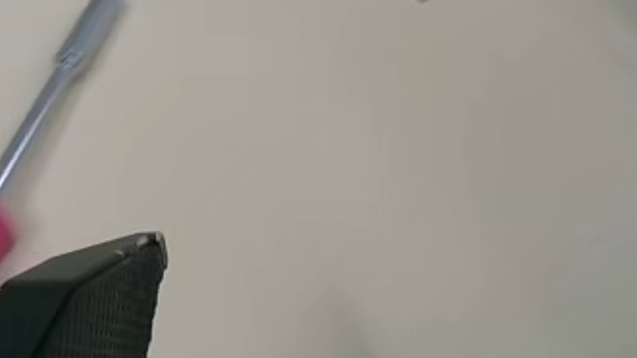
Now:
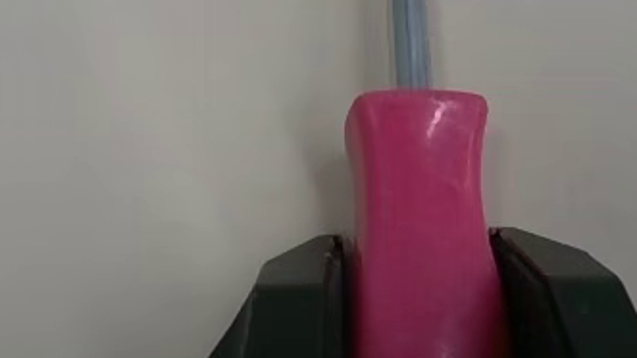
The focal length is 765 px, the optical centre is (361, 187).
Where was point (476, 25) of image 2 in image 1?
[78, 141]
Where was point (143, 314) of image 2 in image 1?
out of view
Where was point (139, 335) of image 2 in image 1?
out of view
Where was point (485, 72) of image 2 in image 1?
[76, 164]
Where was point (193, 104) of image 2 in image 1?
out of view
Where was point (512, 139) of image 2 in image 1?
[81, 198]
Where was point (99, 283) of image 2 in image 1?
out of view
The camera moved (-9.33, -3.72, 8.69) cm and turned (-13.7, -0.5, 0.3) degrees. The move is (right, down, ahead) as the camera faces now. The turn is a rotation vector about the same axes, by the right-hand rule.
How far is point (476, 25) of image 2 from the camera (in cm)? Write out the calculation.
In image 1: (78, 141)
Lens distortion: small
With the camera's turn undone = (78, 141) rotated by (13.7, 0.5, -0.3) degrees = (73, -47)
Disparity in x = 73 - 476 = -403 px
Pixels from centre = 73 - 361 = -288 px
Depth = (focal length * move right - pixels from centre * move ahead) / disparity = (765 * (-9.33) - (-288) * 8.69) / (-403) = (-7137.45 - (-2502.72)) / (-403) = -4634.73 / (-403) = 11.5 cm
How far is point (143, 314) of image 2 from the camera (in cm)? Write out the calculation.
In image 1: out of view, so can't triangulate
Depth ≈ 10.1 cm
